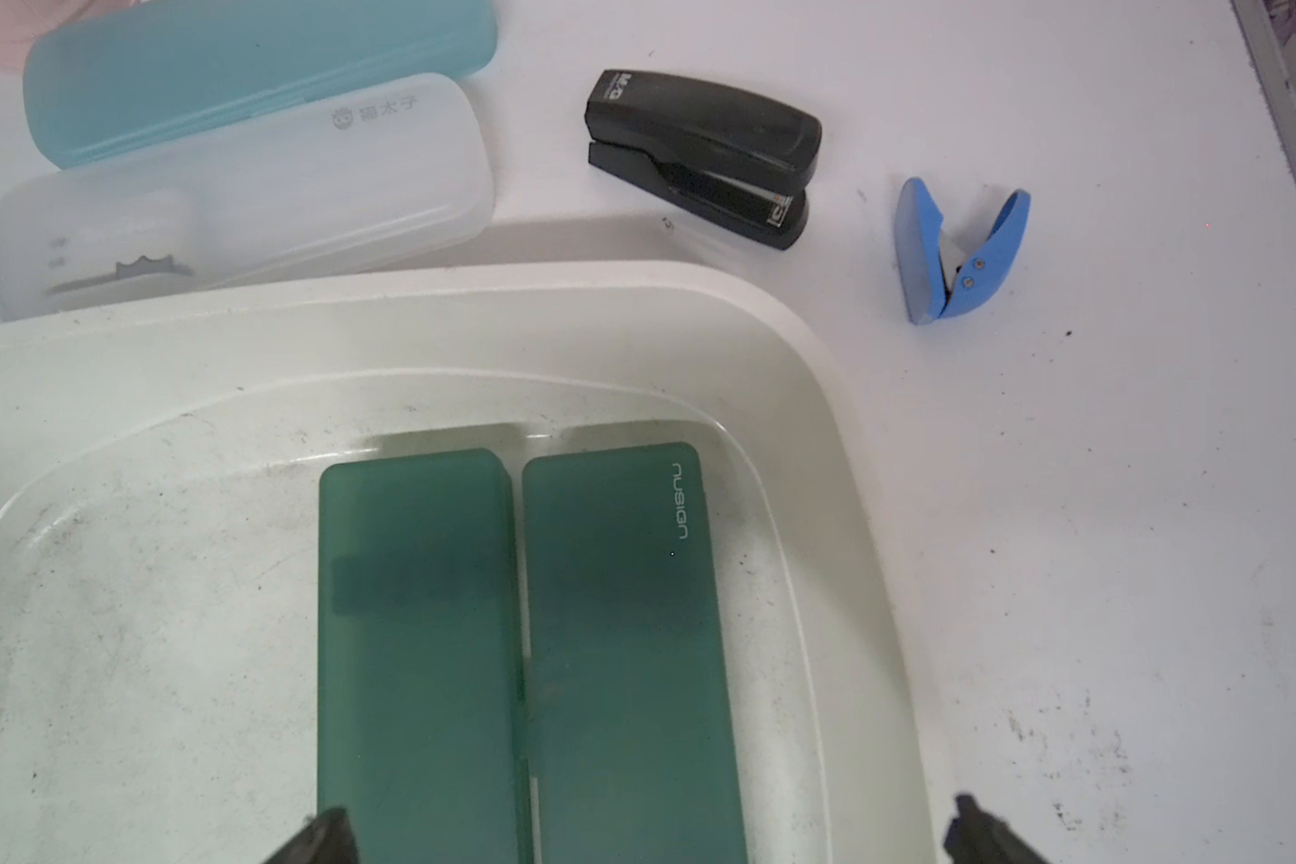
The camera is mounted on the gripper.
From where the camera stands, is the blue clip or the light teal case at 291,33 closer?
blue clip
